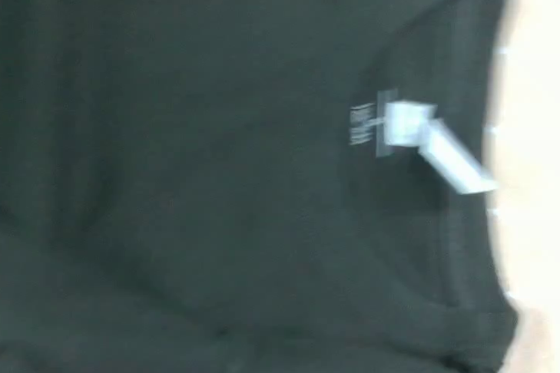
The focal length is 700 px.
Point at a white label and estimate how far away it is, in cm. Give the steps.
Position in the image: (444, 150)
Edge pixels: (425, 131), (481, 192)
Size in the image = √((481 − 425)² + (192 − 131)²) = 83 px
True size ≈ 3.9 cm
Depth = focal length × true size ÷ size in the image = 700 × 3.9 ÷ 83 = 32.9 cm
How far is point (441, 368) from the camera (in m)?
0.314
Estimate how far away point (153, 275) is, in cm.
29.7
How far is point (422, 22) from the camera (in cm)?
32.5
